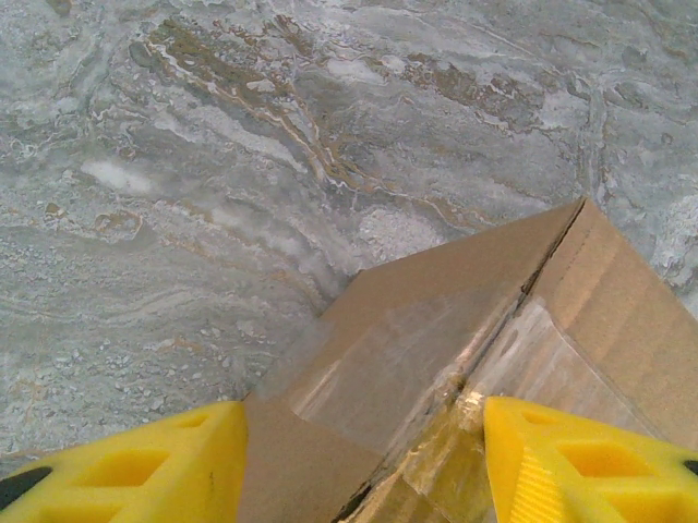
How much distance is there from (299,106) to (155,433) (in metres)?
0.226

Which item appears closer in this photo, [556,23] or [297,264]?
[297,264]

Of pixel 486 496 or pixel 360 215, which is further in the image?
pixel 360 215

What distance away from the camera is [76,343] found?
8.12 inches

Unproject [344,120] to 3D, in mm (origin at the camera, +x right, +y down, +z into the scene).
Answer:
(-7, -90, 271)

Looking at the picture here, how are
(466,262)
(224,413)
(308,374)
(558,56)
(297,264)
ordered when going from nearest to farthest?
(224,413) < (466,262) < (308,374) < (297,264) < (558,56)

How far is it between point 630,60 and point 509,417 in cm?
42.2

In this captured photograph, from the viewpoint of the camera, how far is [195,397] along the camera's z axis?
0.221m

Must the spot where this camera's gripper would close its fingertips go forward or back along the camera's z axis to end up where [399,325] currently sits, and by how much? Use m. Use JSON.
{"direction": "forward", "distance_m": 0.051}

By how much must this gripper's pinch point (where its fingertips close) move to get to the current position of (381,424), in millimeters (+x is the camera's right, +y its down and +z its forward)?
(5, 5, 11)

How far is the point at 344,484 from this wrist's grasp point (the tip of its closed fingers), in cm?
1.8

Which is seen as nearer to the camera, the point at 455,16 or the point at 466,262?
the point at 466,262

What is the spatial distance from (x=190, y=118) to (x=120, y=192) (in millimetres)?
56

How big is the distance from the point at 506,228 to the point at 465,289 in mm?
27

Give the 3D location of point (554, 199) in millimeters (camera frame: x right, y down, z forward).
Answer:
(152, -47, 323)

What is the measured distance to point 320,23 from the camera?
0.901 feet

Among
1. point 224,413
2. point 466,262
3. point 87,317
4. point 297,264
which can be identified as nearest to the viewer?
point 224,413

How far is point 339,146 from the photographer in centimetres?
26.8

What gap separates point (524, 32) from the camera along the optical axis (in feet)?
1.100

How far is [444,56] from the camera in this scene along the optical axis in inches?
12.01

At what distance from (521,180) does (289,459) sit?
26.2cm

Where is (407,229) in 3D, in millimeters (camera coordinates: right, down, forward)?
(34, -21, 276)

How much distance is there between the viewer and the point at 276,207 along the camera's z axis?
24.9cm

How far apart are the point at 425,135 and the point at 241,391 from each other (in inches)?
7.86

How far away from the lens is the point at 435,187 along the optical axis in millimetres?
288

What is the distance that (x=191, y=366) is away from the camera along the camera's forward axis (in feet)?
0.730

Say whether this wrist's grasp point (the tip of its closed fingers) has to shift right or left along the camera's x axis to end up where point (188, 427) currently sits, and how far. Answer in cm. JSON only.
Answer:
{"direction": "left", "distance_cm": 3.2}
